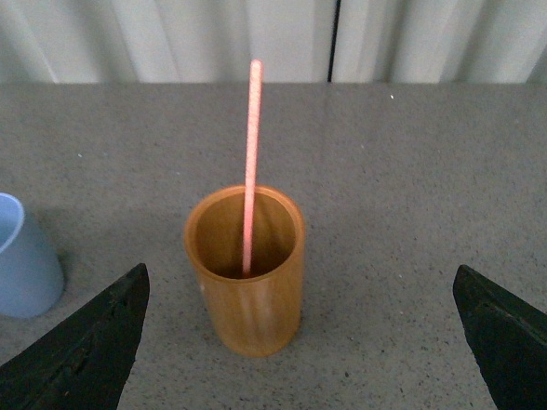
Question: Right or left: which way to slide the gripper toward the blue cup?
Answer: left

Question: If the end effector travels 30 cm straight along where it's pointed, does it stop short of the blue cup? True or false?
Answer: false

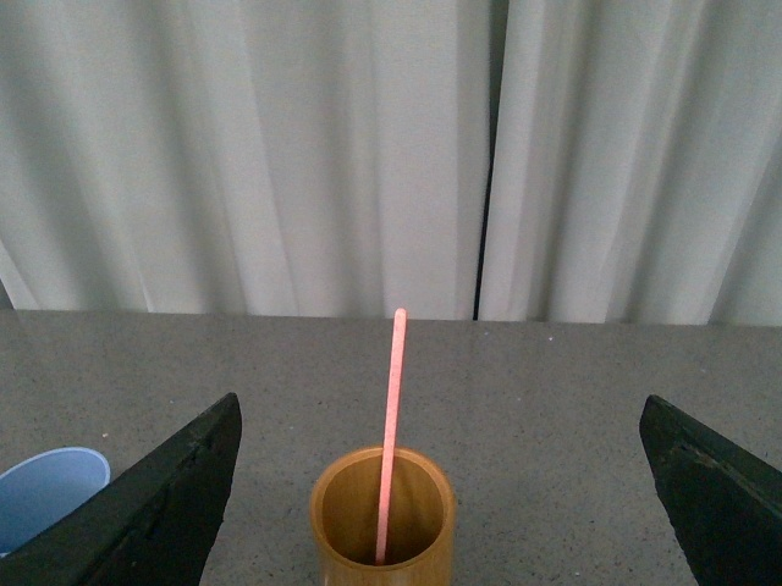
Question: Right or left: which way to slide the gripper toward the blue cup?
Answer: left

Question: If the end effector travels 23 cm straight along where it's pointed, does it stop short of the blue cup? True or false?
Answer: false

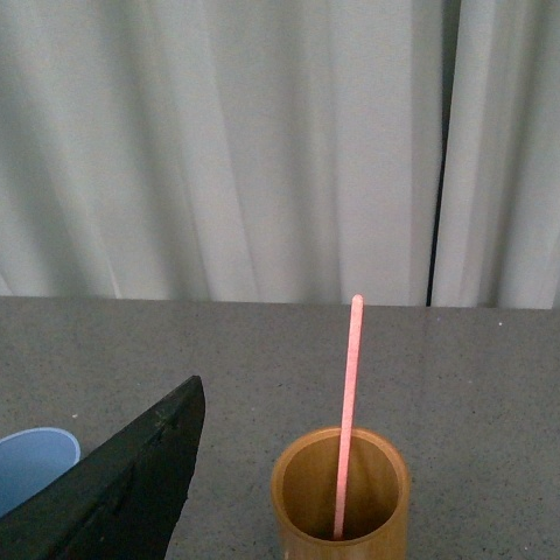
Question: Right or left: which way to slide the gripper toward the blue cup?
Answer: left

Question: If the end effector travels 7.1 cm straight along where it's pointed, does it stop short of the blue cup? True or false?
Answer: true

